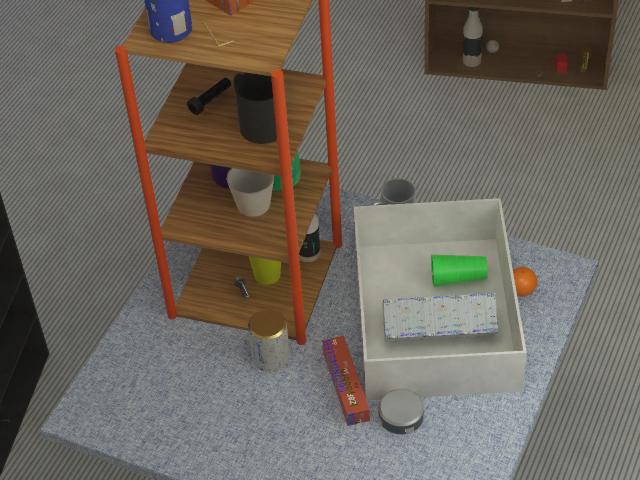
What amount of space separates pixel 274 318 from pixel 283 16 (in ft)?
2.017

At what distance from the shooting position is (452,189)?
4.213m

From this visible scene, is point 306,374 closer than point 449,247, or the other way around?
point 306,374

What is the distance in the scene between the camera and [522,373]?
104.22 inches

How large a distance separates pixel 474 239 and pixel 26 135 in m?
1.991

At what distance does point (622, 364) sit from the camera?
374.2 cm

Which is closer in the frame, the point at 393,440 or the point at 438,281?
the point at 393,440

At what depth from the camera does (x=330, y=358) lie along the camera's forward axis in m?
2.717

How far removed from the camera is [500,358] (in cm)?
261.1

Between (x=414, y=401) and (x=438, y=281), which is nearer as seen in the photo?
(x=414, y=401)

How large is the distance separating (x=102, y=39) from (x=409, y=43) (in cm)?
103.9

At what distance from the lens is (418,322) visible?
271.8cm

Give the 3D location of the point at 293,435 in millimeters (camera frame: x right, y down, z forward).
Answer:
(-50, 367, 2646)

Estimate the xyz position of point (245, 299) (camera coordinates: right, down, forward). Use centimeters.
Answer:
(-15.1, 12.1, 285.5)

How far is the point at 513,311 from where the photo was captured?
8.928ft

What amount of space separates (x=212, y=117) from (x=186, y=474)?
658mm

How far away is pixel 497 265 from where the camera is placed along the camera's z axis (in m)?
2.905
